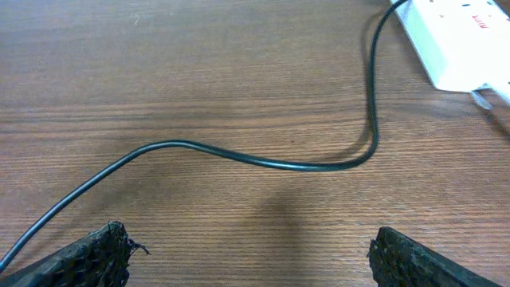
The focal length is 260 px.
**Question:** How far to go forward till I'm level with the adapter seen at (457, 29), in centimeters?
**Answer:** roughly 14 cm

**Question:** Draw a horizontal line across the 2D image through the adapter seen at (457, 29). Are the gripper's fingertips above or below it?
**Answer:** below

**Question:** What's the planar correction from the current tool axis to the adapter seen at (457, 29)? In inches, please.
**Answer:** 6 in right, 3 in up

